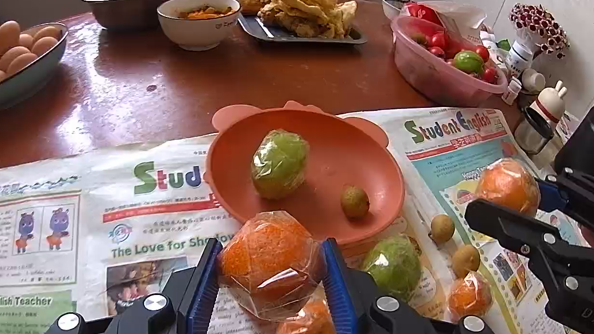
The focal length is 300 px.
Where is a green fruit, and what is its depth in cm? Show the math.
Location: (279, 159)
Edge pixels: (273, 198), (284, 130)
Apparent span = √((284 − 273)² + (198 − 130)²) = 69 px
Real span ≈ 5.2 cm
Distance from the camera = focal length × real span ÷ apparent span = 300 × 5.2 ÷ 69 = 22.6 cm
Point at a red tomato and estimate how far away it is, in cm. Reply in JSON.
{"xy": [439, 39], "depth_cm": 39.7}
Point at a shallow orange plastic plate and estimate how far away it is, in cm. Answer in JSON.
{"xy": [348, 153], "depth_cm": 26.3}
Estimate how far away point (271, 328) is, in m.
0.169
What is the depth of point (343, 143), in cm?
26.6
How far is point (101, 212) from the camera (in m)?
0.200
